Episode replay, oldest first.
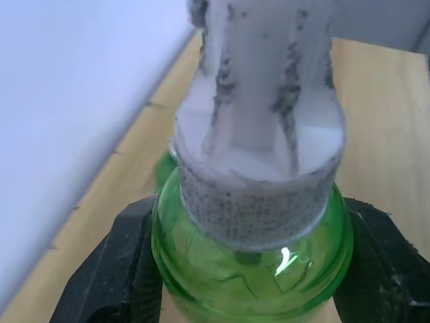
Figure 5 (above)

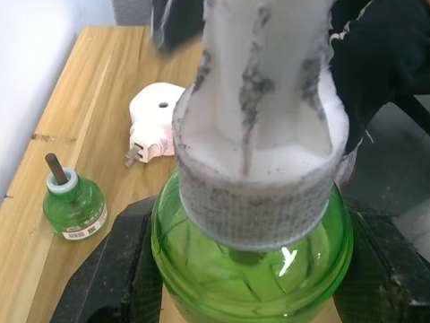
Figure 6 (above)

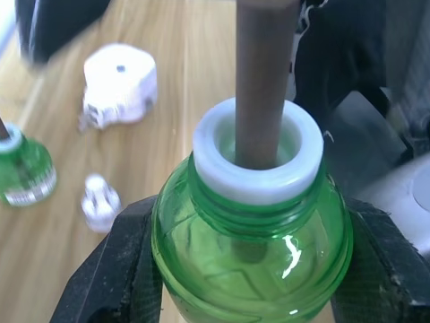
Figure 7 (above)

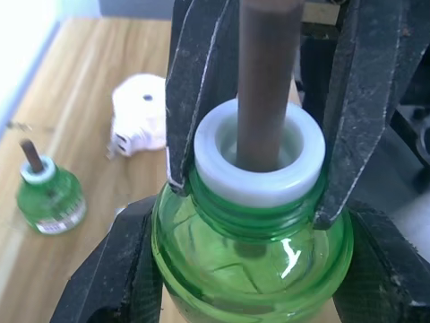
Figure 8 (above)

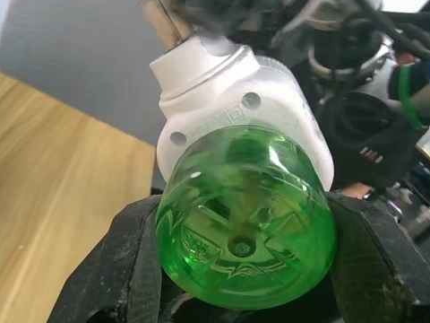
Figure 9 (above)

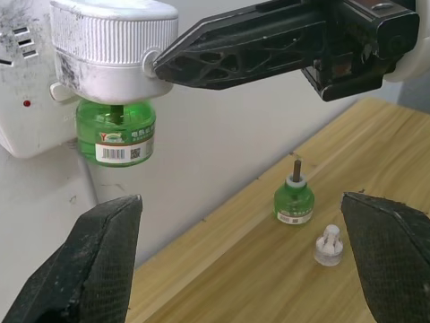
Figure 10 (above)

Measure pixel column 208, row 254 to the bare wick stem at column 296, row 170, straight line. 5.1 inches
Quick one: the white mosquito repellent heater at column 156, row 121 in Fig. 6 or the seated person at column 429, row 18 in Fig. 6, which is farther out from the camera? the seated person
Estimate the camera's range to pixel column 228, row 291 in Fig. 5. 2.6 inches
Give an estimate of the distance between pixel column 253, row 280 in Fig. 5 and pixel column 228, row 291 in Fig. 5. 0.2 inches
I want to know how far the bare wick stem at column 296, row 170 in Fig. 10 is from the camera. 15.1 inches
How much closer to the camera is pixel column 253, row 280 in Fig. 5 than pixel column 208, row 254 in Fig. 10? 11.9 inches
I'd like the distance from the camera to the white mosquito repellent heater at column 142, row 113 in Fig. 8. 12.4 inches
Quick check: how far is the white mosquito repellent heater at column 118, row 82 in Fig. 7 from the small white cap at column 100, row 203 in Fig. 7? 4.3 inches
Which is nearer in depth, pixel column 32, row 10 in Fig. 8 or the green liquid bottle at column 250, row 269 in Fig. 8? the green liquid bottle at column 250, row 269 in Fig. 8
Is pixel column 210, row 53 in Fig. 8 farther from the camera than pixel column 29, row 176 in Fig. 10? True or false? false
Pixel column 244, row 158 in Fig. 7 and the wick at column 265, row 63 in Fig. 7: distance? 0.7 inches
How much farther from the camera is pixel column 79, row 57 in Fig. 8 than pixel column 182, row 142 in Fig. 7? 4.5 inches
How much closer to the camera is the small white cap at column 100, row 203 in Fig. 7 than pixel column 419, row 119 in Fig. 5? 4.9 inches
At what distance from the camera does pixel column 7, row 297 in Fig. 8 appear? 8.6 inches
